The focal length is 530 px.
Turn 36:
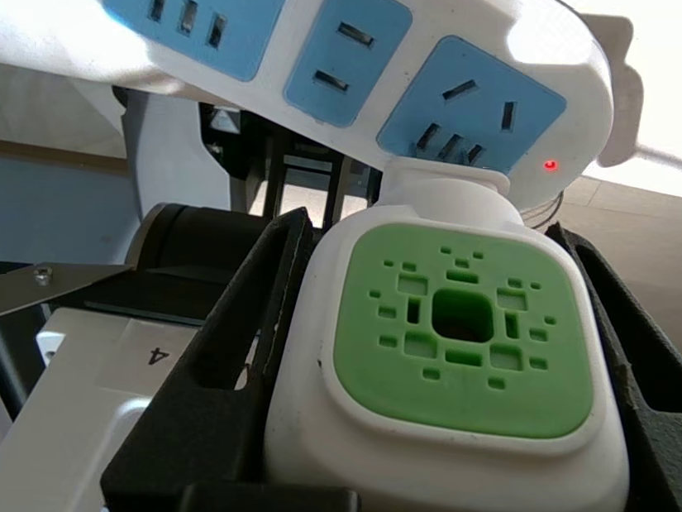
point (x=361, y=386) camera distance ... 72 mm.
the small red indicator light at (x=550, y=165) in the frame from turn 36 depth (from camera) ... 134 mm.
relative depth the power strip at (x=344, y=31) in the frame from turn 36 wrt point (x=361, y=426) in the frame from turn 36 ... 49 mm.
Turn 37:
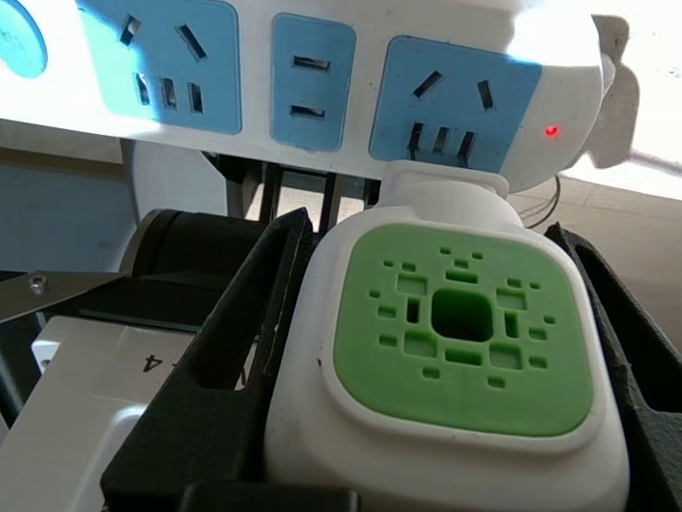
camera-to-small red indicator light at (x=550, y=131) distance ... 118 mm.
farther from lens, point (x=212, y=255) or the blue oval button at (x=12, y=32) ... Point (x=212, y=255).
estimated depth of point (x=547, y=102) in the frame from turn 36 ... 122 mm.
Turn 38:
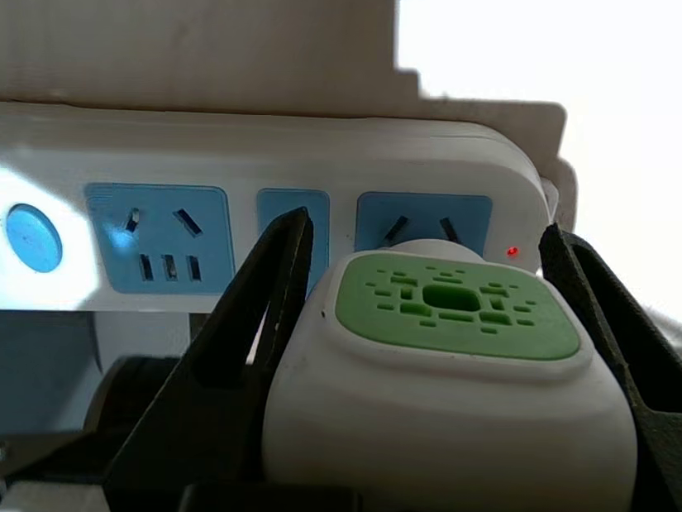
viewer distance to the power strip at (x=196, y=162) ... 140 mm.
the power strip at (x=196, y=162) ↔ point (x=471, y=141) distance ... 74 mm.
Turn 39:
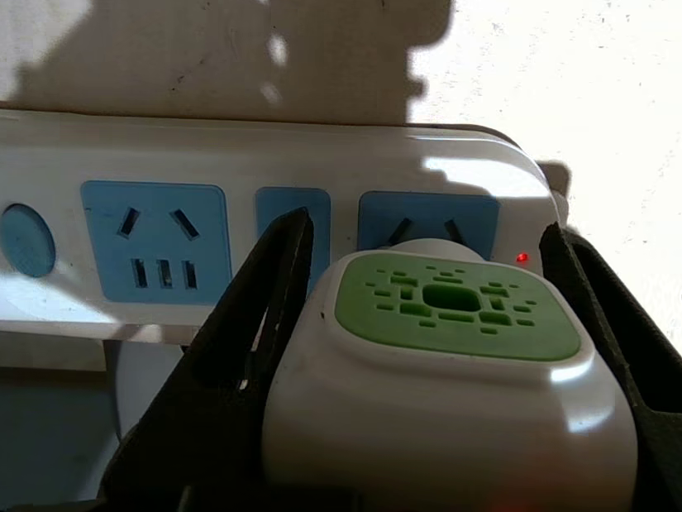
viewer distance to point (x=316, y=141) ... 129 mm.
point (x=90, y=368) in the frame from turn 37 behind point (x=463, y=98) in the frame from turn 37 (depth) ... 201 mm.
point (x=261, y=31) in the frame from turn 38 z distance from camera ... 154 mm.
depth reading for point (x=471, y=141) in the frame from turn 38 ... 148 mm.
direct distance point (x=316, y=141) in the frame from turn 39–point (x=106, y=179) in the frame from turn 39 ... 50 mm.
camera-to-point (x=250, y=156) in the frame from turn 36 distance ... 904 mm.
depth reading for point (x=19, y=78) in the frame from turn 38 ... 163 mm.
